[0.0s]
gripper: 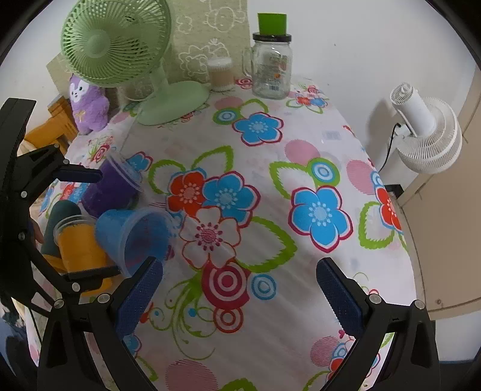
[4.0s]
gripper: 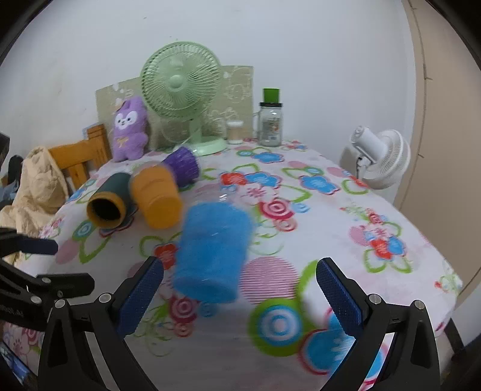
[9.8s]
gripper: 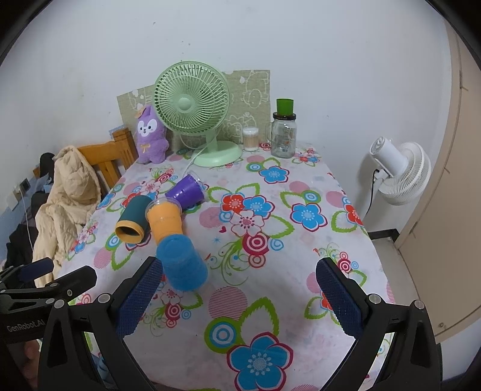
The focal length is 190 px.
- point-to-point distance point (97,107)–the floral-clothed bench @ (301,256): 92.4 centimetres
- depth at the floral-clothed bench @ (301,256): 30.2 centimetres
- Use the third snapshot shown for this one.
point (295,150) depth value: 61.9 centimetres
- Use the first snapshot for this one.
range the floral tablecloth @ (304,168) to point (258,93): 21.4 centimetres
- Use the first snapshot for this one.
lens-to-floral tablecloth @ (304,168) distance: 23.7 centimetres
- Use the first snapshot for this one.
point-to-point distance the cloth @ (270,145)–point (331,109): 18.9 centimetres
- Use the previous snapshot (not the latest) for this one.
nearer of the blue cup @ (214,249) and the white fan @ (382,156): the blue cup
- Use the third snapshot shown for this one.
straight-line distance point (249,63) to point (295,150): 35.3 centimetres
